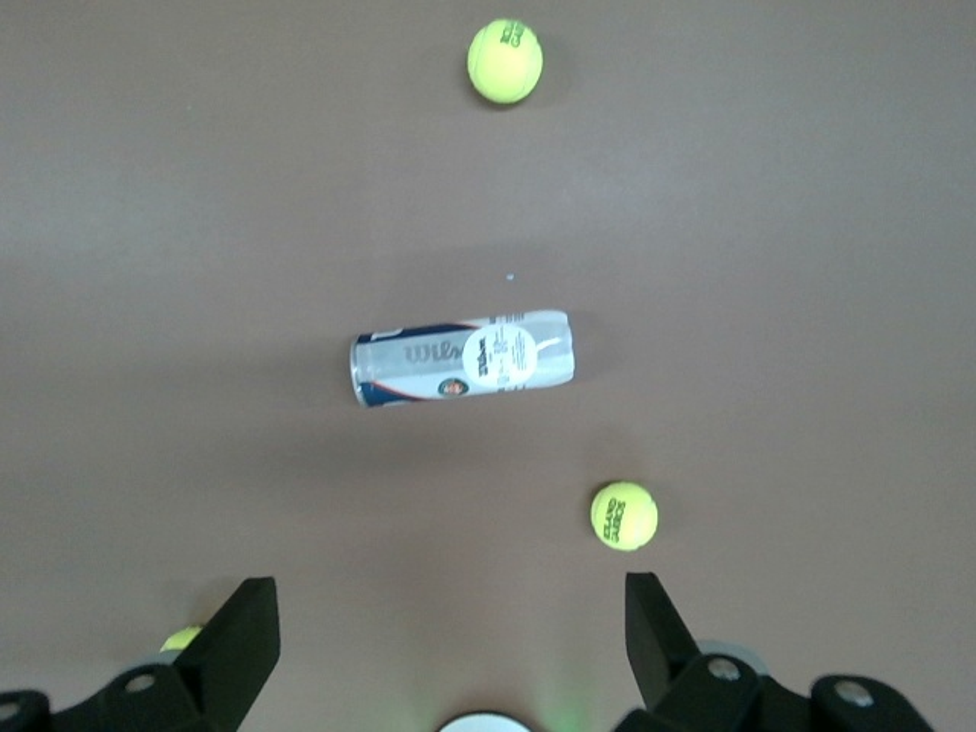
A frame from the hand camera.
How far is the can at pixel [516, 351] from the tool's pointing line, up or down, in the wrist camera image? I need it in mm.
up: 30 mm
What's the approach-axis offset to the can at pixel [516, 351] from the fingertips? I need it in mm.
roughly 394 mm
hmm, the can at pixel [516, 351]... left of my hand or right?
right
